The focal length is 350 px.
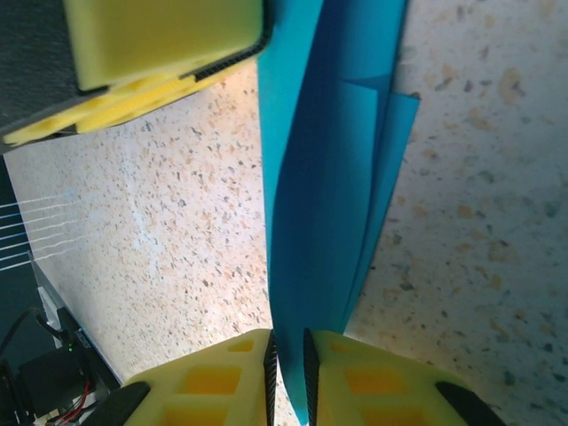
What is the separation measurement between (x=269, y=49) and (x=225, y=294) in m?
0.097

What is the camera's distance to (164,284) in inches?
7.51

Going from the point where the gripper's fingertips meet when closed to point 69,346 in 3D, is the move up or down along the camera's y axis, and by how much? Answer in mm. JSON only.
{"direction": "down", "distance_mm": 123}

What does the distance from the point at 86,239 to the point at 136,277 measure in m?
0.101

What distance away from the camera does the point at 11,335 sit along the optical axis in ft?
1.332

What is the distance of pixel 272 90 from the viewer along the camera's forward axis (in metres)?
0.086

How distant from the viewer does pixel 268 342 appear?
0.080 meters

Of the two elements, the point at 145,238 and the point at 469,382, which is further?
the point at 145,238

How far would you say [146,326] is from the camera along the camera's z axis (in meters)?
0.235

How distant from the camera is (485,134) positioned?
62 millimetres

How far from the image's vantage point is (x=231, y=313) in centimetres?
14.5

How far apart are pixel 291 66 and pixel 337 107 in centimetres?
1.5

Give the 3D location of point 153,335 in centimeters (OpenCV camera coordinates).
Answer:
(-8.7, 7.8, 22.8)

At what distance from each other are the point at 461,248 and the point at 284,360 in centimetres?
5.2

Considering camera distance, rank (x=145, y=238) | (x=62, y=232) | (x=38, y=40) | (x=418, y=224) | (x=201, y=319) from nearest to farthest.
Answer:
(x=38, y=40), (x=418, y=224), (x=201, y=319), (x=145, y=238), (x=62, y=232)

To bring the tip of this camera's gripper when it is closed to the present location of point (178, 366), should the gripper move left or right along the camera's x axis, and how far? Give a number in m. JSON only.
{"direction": "left", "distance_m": 0.022}

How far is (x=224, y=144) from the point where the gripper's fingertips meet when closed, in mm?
67

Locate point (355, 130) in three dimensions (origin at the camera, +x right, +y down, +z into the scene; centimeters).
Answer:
(1.5, -1.9, 7.5)

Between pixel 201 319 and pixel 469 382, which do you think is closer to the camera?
pixel 469 382

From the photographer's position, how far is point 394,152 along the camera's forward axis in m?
0.074

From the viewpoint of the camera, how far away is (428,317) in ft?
0.261

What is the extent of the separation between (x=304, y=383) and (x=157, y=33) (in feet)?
0.299

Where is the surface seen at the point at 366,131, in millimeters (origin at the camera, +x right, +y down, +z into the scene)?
(17, -18, 74)

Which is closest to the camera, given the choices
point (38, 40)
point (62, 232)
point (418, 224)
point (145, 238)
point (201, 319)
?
point (38, 40)

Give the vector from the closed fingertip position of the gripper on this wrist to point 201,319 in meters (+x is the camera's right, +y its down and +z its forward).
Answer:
(-0.042, 0.016, 0.076)

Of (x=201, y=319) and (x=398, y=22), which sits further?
(x=201, y=319)
